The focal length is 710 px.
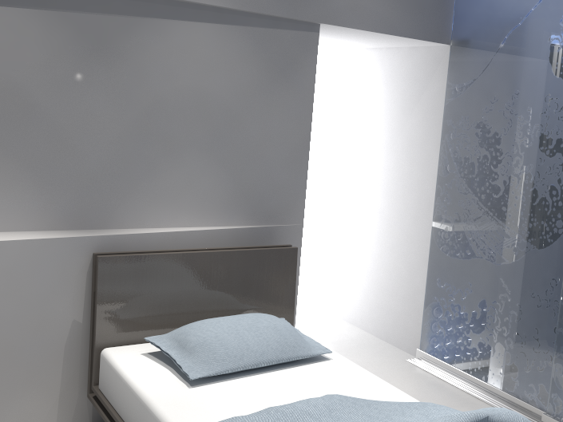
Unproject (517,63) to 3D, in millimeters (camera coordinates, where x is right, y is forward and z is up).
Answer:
(1290, 3787, 809)

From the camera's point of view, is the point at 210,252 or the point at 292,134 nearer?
the point at 210,252

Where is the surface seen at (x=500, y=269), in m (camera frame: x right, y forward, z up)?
(1.23, 3.92, -0.33)

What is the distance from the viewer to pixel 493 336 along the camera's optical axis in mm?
3978

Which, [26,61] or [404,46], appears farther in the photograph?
[404,46]

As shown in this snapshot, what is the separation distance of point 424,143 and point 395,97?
0.44 metres

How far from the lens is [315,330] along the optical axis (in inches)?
196

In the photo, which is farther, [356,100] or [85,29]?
[356,100]

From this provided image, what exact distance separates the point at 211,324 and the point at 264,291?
22.0 inches

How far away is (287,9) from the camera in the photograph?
11.9ft

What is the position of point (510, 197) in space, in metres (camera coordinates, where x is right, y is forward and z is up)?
(1.27, 3.85, 0.07)

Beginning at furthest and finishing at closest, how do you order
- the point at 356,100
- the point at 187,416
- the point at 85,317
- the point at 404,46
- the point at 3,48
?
the point at 356,100, the point at 404,46, the point at 85,317, the point at 3,48, the point at 187,416

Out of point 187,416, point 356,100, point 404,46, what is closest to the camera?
point 187,416

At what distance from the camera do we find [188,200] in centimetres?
357

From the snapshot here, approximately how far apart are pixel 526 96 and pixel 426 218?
107 cm

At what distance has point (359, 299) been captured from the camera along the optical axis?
5102 millimetres

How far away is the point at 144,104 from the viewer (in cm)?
337

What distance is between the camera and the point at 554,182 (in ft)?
11.8

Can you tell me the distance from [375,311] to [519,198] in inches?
60.0

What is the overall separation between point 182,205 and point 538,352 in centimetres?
201

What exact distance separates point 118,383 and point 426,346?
218cm

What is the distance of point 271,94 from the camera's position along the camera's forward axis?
3.70 meters

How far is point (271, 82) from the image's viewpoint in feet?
12.1
